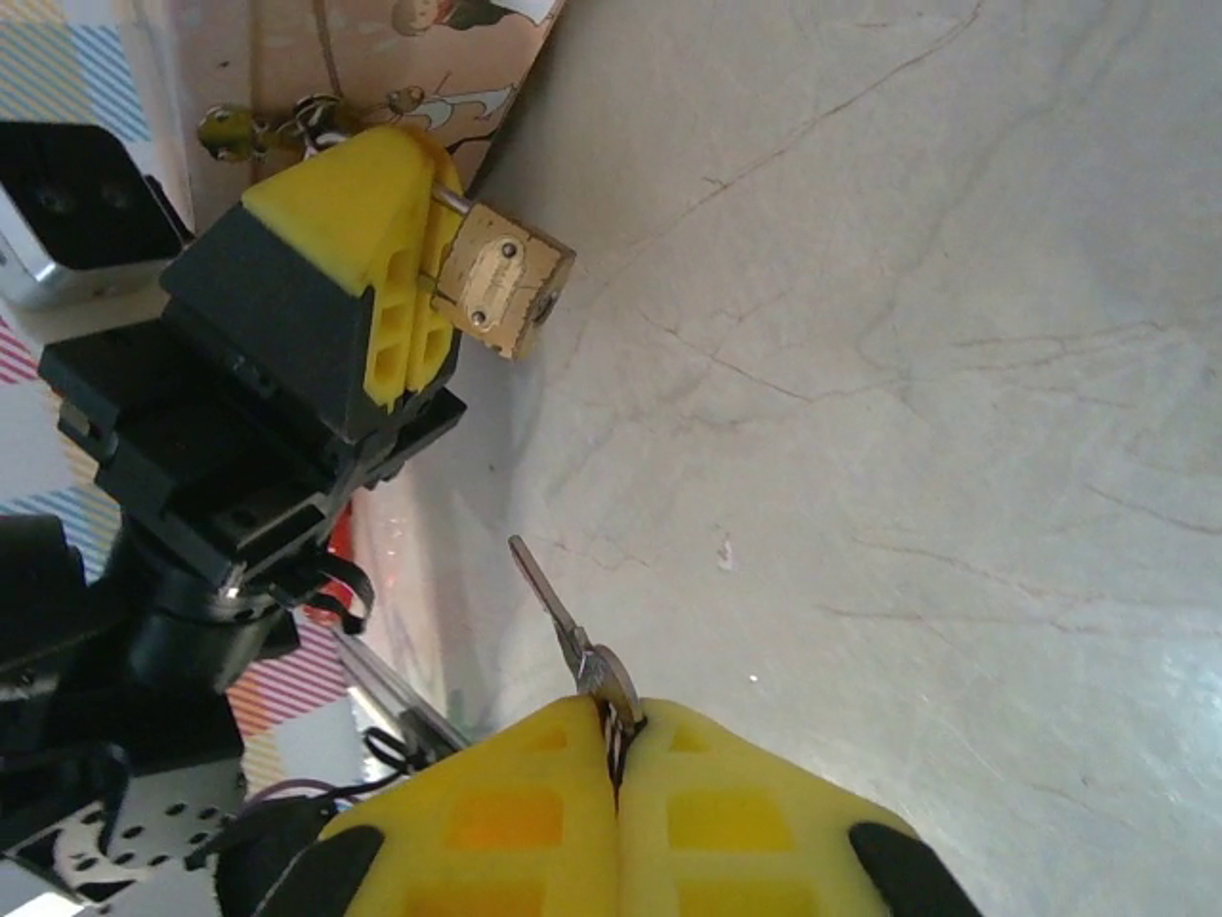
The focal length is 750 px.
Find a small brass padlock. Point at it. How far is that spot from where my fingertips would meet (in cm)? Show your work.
Where the fingertips would meet: pixel (614, 744), depth ~ 9.3 cm
Small brass padlock: pixel (501, 281), depth ~ 17.4 cm
Ahead = object depth - fingertip depth = 17.4 - 9.3 = 8.1 cm
Right of the fingertips ~ -2.5 cm
Down from the fingertips ~ -7.7 cm
Straight-line distance = sqrt(ahead**2 + right**2 + down**2) = sqrt(8.1**2 + (-2.5)**2 + (-7.7)**2) = 11.5 cm
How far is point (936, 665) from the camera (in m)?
0.15
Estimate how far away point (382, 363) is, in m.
0.18
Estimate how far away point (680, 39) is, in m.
0.17
